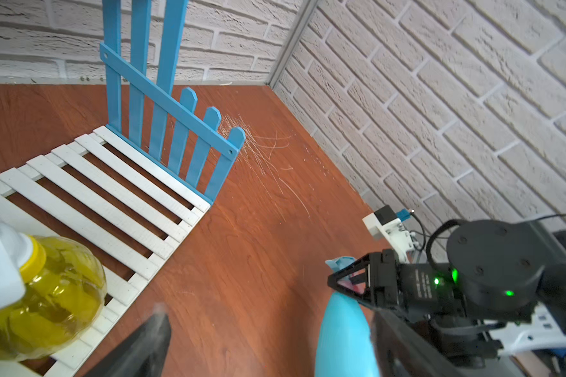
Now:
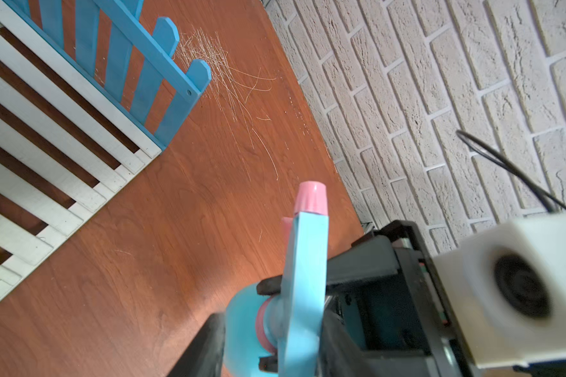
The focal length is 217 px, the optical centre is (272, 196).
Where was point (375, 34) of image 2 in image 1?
[367, 81]
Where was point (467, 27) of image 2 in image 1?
[445, 55]
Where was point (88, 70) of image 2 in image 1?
[157, 157]
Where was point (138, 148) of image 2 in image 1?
[193, 206]
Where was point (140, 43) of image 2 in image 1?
[195, 128]
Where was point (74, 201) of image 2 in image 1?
[152, 252]
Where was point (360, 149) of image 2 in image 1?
[382, 177]
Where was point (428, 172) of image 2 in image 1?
[459, 181]
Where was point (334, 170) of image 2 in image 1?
[362, 202]
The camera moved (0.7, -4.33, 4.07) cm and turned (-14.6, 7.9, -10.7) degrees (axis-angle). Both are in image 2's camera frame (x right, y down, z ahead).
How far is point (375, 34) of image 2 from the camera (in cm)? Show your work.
Same point in image 1: (367, 81)
Lens distortion: small, but non-square pixels can throw off triangulation
Depth: about 52.2 cm
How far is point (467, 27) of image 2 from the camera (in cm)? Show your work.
Same point in image 1: (445, 55)
Lens distortion: small, but non-square pixels can throw off triangulation
Depth: about 43.1 cm
